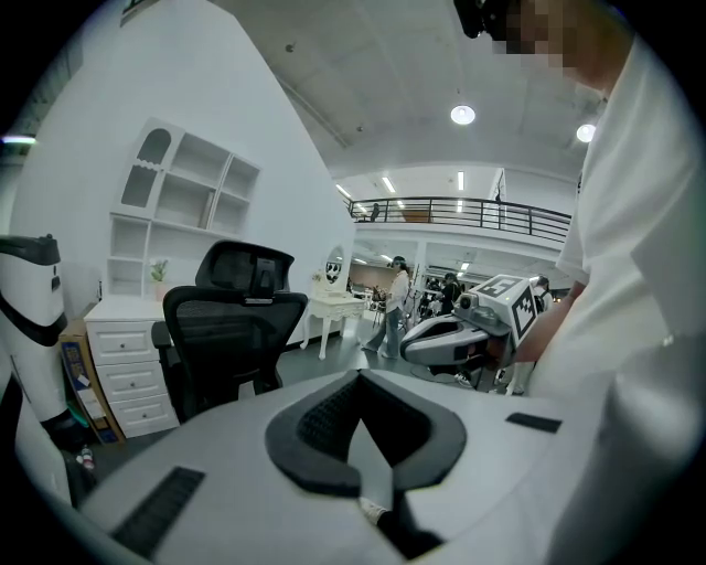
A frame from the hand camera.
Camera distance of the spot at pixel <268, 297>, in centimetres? 49.2 cm.
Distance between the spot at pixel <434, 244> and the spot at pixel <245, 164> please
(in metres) 4.172 m.
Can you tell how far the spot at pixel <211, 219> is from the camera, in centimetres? 95.7 cm.
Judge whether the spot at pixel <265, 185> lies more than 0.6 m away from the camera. Yes.
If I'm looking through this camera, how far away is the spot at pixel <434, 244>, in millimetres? 4015 mm.
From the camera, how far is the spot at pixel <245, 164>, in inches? 42.1 in.
